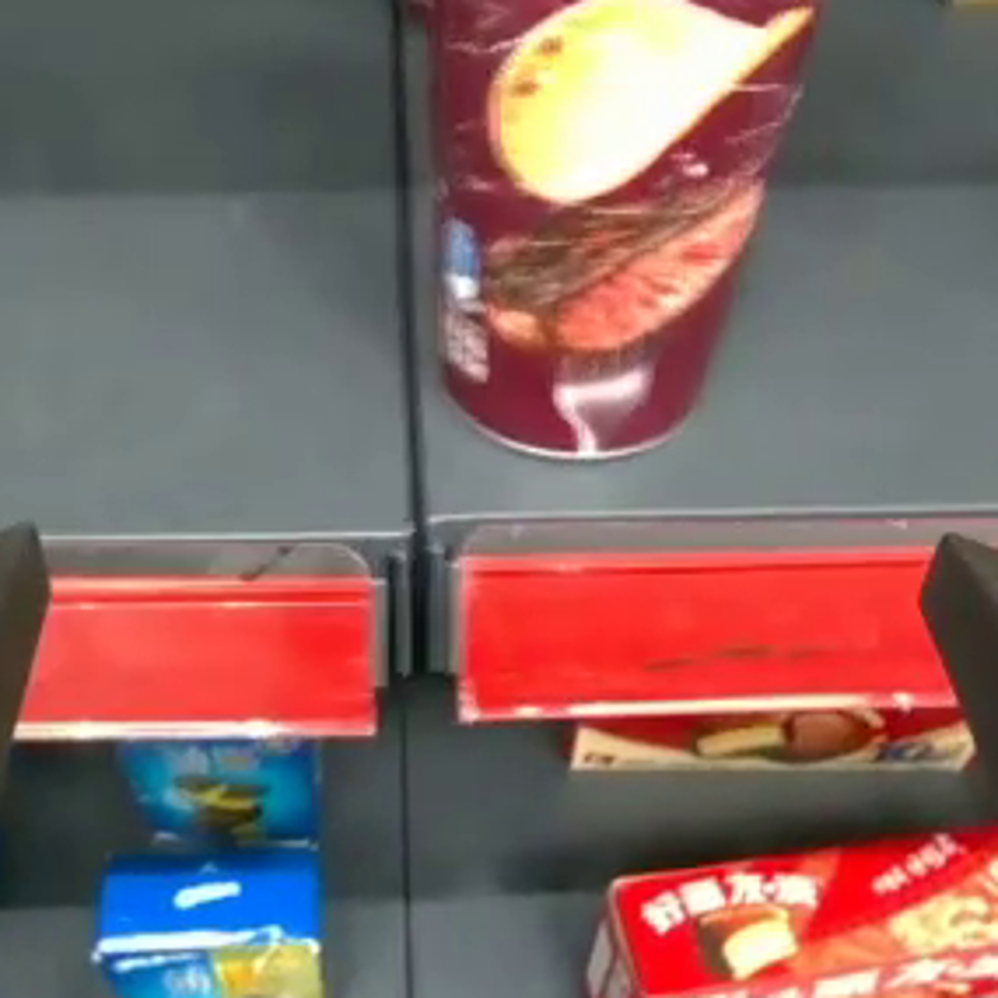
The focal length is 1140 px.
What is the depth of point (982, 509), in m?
0.249
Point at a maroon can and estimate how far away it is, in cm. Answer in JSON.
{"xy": [614, 75], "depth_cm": 19.5}
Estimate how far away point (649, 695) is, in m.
0.256
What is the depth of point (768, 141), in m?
0.210
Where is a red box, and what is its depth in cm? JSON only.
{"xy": [779, 954], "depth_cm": 47.5}
